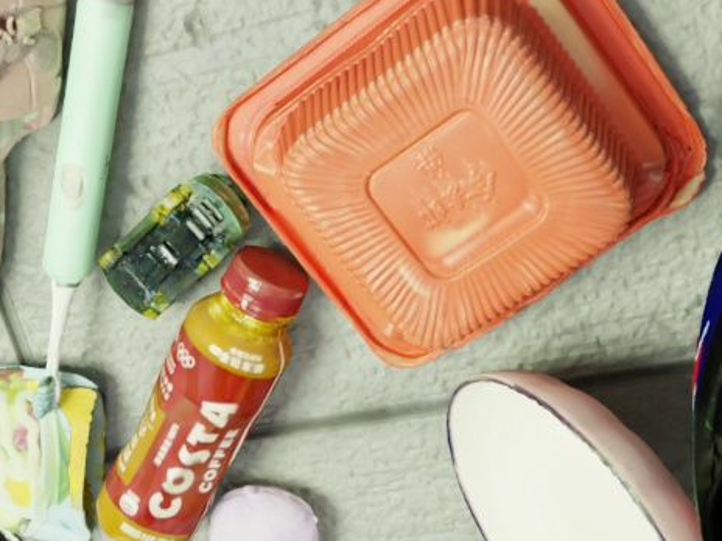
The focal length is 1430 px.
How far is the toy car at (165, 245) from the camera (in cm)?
70.7
